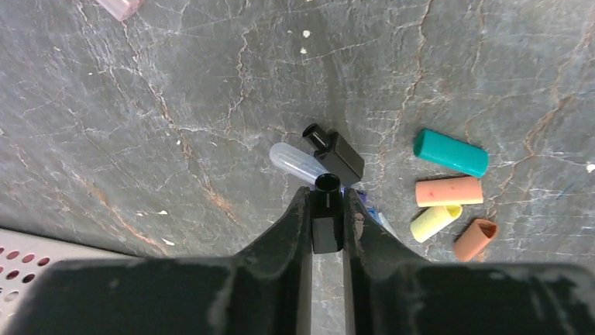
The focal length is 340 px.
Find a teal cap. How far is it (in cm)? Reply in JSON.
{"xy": [436, 148], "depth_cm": 14.1}
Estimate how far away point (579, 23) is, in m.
0.10
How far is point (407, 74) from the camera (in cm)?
12.9
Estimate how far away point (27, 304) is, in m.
0.03
